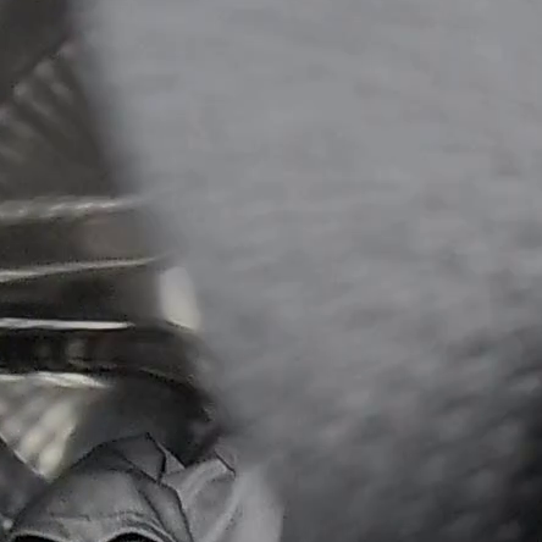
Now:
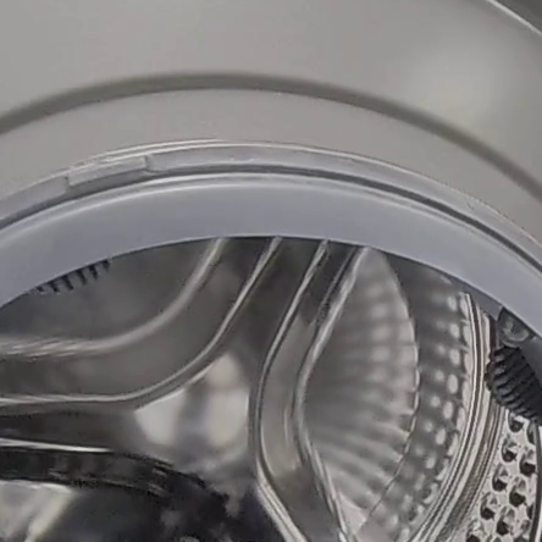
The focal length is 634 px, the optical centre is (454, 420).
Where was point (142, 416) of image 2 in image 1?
[166, 285]
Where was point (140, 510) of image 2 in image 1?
[170, 410]
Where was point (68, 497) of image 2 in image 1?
[89, 399]
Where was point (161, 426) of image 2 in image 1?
[187, 299]
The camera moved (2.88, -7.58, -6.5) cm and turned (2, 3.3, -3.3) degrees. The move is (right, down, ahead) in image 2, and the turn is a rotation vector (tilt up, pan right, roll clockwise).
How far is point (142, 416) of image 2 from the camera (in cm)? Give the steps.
Match in image 1: (166, 285)
Lens distortion: too large to triangulate
Depth by eye: about 42.4 cm
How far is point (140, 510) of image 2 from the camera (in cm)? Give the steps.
Match in image 1: (170, 410)
Lens distortion: too large to triangulate
Depth by eye: about 45.8 cm
